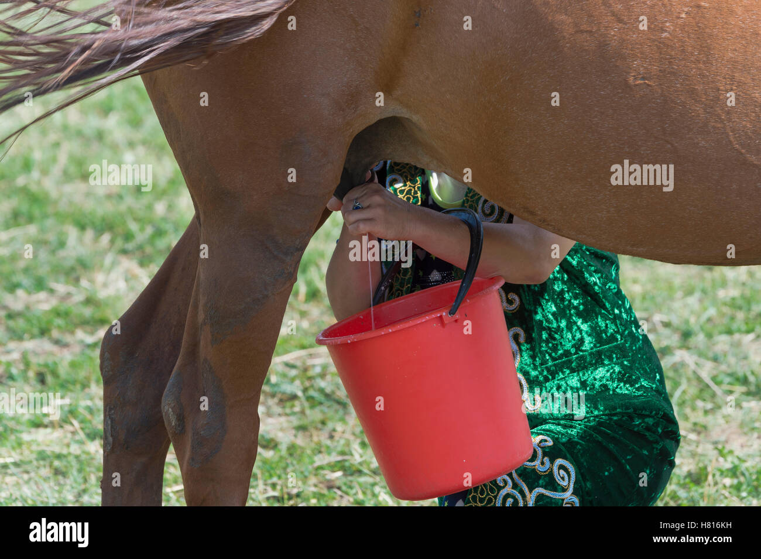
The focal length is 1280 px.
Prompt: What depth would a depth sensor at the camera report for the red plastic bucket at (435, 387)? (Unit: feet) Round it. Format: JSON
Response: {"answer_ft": 6}

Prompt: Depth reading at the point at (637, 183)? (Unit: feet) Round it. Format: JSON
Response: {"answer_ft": 5}

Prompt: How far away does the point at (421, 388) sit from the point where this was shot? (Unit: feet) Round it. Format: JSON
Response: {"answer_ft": 6}

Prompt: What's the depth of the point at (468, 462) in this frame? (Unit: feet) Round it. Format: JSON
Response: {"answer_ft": 6}

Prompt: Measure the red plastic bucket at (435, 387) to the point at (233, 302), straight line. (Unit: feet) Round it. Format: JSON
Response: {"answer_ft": 1}

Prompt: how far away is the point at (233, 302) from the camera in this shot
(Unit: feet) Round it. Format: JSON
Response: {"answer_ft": 5}

